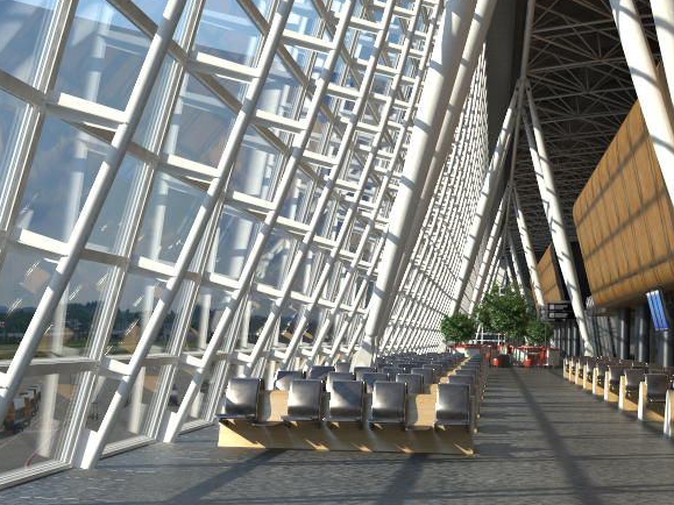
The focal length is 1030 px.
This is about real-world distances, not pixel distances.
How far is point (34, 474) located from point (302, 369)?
1333cm

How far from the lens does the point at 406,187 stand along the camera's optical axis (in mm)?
20211

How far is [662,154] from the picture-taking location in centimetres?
2190

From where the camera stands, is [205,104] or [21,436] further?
[205,104]

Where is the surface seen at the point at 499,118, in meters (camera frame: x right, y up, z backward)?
(9.33, 7.67, -58.55)

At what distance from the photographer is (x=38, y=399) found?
9892 millimetres

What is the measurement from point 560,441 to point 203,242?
18.8ft

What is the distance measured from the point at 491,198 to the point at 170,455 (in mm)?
45397

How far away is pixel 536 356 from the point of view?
56.3 m

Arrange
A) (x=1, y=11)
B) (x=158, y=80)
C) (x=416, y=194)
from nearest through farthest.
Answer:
(x=1, y=11) → (x=158, y=80) → (x=416, y=194)

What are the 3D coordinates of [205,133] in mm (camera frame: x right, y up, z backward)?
(-1554, 1414, -12520)

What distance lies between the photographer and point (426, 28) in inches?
1071

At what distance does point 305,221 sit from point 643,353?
83.1 feet

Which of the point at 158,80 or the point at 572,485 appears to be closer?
the point at 572,485

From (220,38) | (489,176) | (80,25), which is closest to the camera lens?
(80,25)

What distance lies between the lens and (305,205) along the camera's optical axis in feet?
62.2

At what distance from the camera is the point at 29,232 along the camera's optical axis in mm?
8308

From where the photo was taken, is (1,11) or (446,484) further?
(446,484)

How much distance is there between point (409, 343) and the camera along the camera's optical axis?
4542 cm

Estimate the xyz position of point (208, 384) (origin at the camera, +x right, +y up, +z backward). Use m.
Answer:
(-1.93, -2.01, -15.72)

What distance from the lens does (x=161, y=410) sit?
1358 centimetres

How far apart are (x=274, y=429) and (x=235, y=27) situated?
5002 mm

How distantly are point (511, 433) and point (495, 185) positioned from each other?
41.6 m
